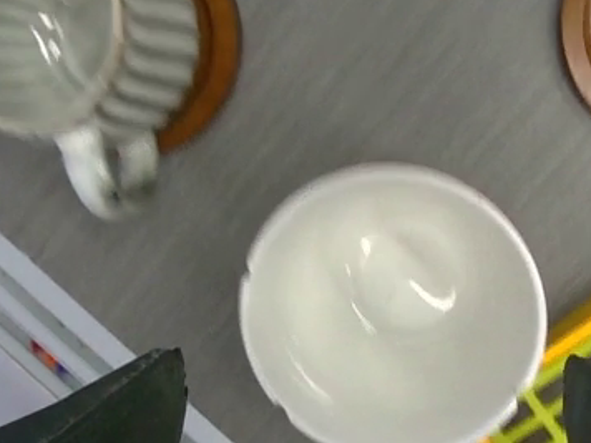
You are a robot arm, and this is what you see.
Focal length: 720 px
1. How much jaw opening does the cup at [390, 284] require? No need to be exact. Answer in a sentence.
My estimate is 0.11m.
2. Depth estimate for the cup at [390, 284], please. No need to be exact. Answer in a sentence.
Its depth is about 0.33m.
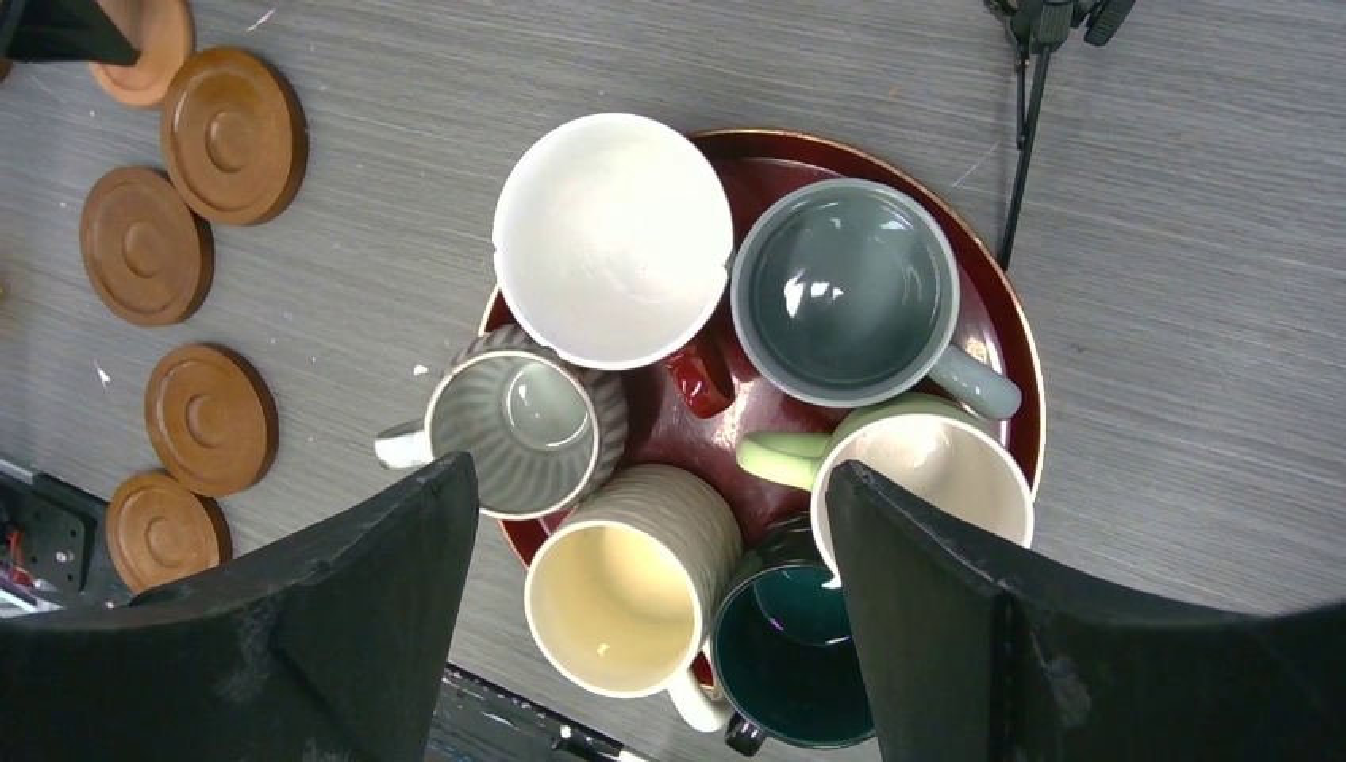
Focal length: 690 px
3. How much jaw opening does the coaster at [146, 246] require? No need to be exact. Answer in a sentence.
My estimate is 0.12m.
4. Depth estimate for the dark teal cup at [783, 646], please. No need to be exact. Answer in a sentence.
Its depth is about 0.37m.
